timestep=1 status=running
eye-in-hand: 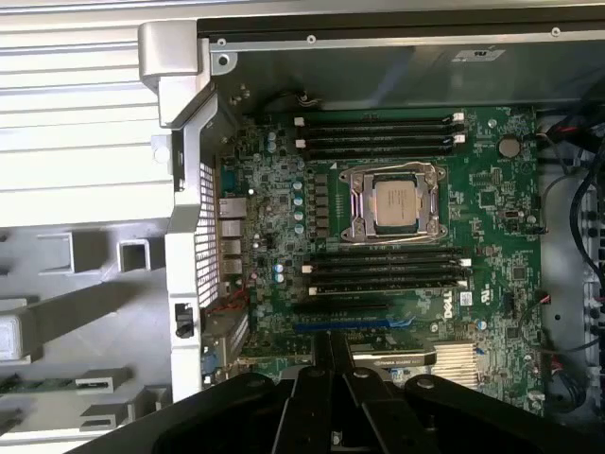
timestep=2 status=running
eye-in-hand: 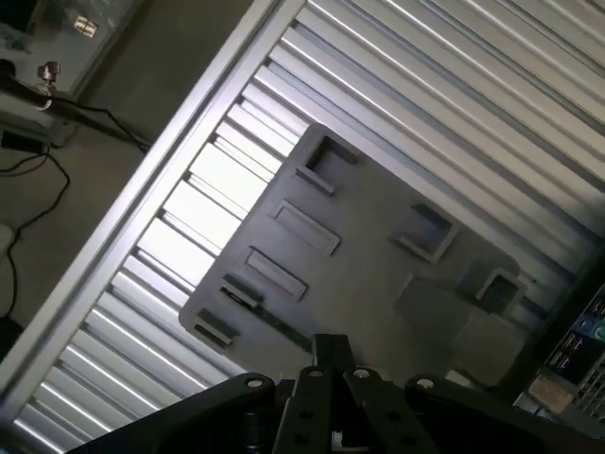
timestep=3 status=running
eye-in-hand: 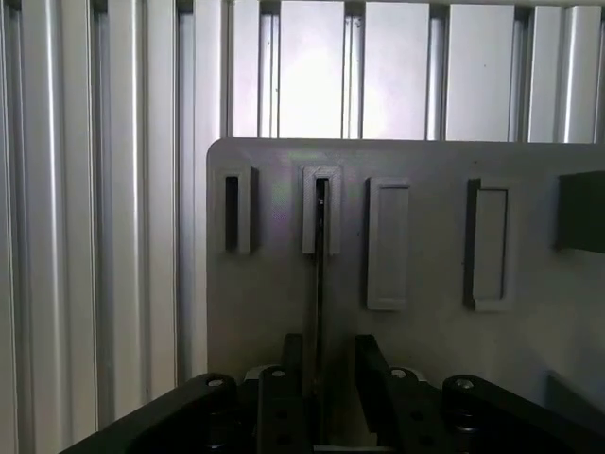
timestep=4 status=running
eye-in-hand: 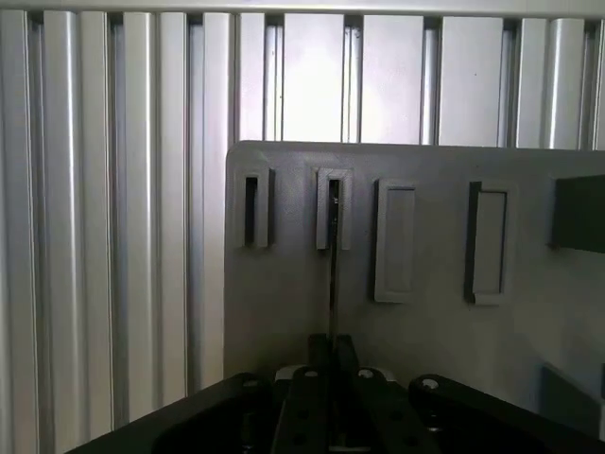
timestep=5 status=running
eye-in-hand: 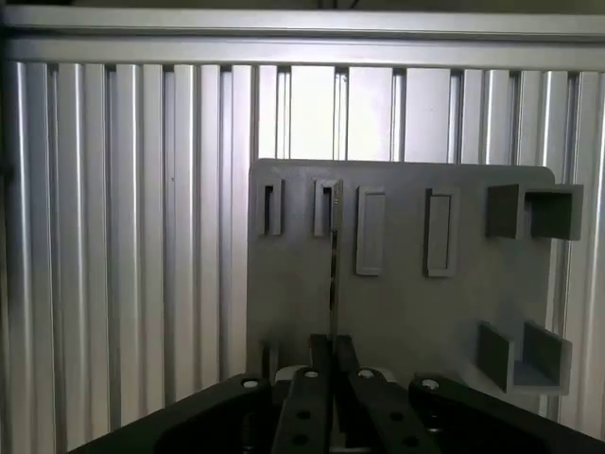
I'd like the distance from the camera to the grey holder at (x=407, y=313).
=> The z-distance from the camera to the grey holder at (x=407, y=313) is 25.3 centimeters.
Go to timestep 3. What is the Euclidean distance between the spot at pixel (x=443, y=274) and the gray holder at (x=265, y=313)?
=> The vector from the spot at pixel (x=443, y=274) to the gray holder at (x=265, y=313) has a length of 8.4 centimeters.
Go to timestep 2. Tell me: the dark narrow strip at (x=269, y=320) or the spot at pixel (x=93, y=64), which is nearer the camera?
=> Comparing how far the dark narrow strip at (x=269, y=320) and the spot at pixel (x=93, y=64) are from the camera, the nearer is the dark narrow strip at (x=269, y=320).
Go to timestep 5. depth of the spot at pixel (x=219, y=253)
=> The depth of the spot at pixel (x=219, y=253) is 26.2 centimeters.
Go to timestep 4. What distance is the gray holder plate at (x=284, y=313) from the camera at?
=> The range from the camera to the gray holder plate at (x=284, y=313) is 18.4 centimeters.
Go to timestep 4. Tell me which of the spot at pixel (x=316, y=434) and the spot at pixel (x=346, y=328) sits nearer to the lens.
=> Out of the spot at pixel (x=316, y=434) and the spot at pixel (x=346, y=328), closest to the camera is the spot at pixel (x=316, y=434).
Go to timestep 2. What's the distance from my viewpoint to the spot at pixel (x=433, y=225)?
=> The estimated depth of the spot at pixel (x=433, y=225) from the camera is 31.0 centimeters.
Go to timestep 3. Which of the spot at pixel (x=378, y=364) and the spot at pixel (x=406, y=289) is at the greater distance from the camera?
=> For the spot at pixel (x=378, y=364) versus the spot at pixel (x=406, y=289), the deeper object is the spot at pixel (x=406, y=289).
